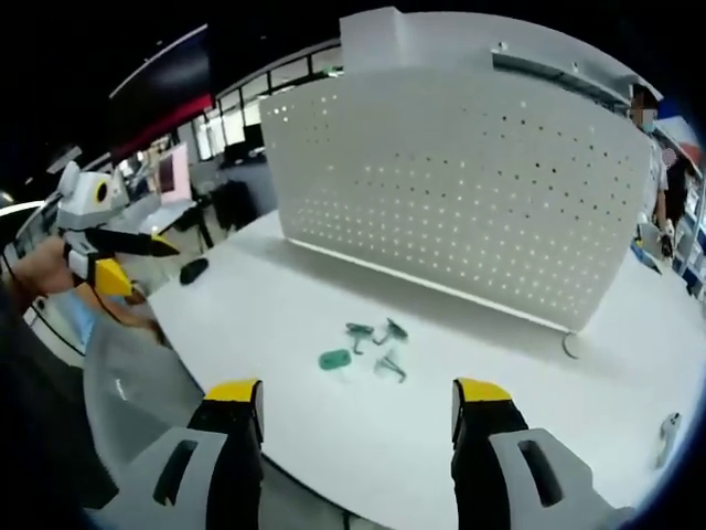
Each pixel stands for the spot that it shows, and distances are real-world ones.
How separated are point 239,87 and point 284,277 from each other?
213.76 inches

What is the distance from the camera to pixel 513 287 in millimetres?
326

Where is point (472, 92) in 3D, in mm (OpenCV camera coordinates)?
(147, -231, 203)

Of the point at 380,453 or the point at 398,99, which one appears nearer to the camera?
the point at 380,453

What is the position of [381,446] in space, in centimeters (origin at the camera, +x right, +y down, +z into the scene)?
(2.7, 19.9, 21.5)

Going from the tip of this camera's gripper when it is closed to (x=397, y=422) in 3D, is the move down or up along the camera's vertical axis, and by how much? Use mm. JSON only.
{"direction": "down", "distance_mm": 124}

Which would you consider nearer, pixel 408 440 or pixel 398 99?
pixel 408 440

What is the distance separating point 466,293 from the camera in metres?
0.39

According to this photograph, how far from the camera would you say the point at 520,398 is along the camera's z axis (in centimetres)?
22.9

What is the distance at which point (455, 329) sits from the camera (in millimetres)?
341

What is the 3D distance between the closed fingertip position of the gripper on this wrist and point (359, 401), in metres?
0.17

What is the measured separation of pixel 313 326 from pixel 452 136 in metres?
0.35

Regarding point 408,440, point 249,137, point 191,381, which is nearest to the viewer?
point 408,440

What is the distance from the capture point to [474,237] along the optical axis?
1.066 feet

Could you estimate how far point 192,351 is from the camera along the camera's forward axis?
0.33m

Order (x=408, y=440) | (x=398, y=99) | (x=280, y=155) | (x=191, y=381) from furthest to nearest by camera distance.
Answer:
(x=280, y=155) → (x=191, y=381) → (x=398, y=99) → (x=408, y=440)

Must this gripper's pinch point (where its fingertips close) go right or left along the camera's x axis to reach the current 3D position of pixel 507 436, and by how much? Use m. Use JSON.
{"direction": "right", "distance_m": 0.035}

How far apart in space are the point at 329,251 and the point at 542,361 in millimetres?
484

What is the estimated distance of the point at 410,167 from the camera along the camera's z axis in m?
0.32

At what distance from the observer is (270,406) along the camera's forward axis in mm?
259

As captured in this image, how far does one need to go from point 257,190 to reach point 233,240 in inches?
81.19

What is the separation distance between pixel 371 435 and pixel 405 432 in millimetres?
41

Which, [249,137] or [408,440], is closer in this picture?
[408,440]

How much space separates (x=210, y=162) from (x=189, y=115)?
14.991 ft

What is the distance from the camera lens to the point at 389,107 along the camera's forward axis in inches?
10.85

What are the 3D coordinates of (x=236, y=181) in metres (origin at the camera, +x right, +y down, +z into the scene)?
(-1.443, -1.098, 2.380)

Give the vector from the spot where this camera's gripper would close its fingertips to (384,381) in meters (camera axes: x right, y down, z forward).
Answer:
(0.025, 0.088, 0.159)
